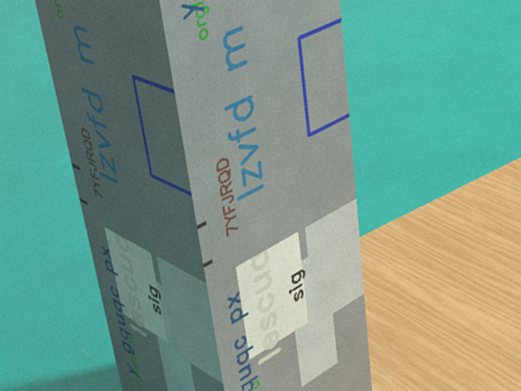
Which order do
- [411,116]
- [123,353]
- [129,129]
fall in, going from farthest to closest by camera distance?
1. [411,116]
2. [123,353]
3. [129,129]

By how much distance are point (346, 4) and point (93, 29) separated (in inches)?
21.50

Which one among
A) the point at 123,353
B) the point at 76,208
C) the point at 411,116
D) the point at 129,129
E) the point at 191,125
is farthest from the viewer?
the point at 411,116

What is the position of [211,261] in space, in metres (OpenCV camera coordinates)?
(-0.016, 0.021, 0.340)

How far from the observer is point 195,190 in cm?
32.7

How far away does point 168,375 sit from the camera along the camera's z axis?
1.286 ft

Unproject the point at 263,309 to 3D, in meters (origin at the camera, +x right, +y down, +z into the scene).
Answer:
(0.001, 0.039, 0.364)

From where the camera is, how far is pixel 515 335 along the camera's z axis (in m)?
0.451

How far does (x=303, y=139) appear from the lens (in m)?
0.352

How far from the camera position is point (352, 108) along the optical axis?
675mm

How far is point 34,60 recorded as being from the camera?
0.823 metres

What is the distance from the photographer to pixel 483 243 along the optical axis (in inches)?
20.34

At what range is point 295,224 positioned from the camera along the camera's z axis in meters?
0.362

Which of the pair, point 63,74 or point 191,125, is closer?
point 191,125

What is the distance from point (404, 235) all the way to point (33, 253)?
0.638 feet

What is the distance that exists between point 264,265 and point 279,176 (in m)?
0.031

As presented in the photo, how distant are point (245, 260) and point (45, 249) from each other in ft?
0.782

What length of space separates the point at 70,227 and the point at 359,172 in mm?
164

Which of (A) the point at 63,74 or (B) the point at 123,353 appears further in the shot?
(B) the point at 123,353

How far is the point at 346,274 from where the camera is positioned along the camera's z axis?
0.388 metres

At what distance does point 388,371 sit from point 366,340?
37 millimetres

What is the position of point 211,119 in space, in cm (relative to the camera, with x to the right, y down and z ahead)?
(-1.5, -2.3, 32.3)
